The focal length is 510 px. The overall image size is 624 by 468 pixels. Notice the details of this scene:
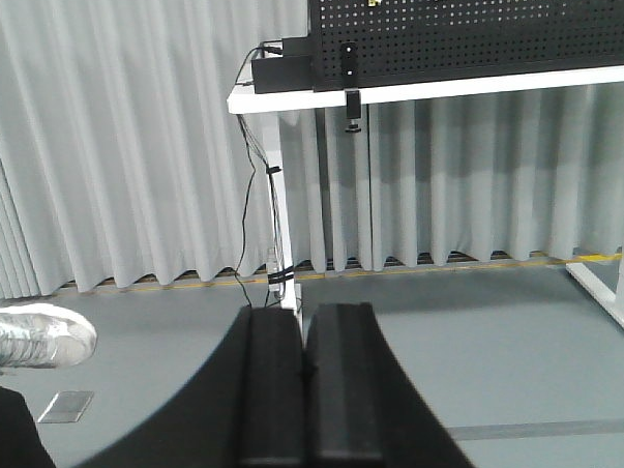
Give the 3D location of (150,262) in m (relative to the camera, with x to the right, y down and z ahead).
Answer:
(-0.641, 0.113, 2.040)

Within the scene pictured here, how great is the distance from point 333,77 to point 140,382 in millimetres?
1064

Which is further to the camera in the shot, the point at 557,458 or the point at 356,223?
the point at 356,223

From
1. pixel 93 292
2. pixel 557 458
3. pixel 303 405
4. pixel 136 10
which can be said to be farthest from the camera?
pixel 93 292

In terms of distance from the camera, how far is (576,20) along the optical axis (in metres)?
1.010

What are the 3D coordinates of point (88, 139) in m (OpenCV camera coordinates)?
(-0.786, -0.334, 1.790)

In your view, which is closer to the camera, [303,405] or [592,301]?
[303,405]

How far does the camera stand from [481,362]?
4.996 ft

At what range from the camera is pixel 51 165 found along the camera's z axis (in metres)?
1.823

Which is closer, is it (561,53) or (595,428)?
(561,53)

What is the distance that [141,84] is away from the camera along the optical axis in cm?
174.5

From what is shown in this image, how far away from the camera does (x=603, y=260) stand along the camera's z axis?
2010mm

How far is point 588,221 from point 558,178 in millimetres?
244

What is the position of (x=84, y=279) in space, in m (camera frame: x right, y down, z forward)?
(-0.881, 0.174, 1.992)

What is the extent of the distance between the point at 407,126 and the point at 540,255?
2.523 feet

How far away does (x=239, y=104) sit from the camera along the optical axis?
103.9 centimetres

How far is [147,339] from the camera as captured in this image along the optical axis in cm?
173.4

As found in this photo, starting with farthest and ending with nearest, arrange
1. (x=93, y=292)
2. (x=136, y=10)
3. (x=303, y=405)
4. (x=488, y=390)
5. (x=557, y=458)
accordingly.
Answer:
(x=93, y=292)
(x=136, y=10)
(x=488, y=390)
(x=557, y=458)
(x=303, y=405)

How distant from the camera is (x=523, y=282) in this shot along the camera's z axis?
191.3 centimetres

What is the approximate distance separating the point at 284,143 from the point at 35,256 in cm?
102.5

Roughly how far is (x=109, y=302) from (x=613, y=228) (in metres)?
1.935

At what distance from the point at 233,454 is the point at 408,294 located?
73.35 inches

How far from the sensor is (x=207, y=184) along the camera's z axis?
75.11 inches
